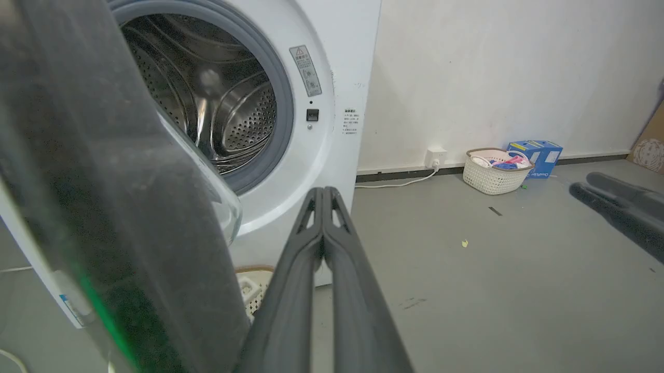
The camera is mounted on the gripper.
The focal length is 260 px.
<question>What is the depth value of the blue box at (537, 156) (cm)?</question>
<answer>Approximately 129.5 centimetres</answer>
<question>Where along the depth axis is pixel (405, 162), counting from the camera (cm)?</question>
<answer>Approximately 124.8 centimetres</answer>
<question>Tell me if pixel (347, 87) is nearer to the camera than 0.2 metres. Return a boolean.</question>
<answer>False</answer>
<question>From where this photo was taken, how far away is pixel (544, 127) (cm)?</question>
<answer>Approximately 139.8 centimetres</answer>
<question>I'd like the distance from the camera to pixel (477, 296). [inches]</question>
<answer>Approximately 28.1 inches</answer>
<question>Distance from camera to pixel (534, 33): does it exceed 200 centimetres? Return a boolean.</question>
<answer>False</answer>
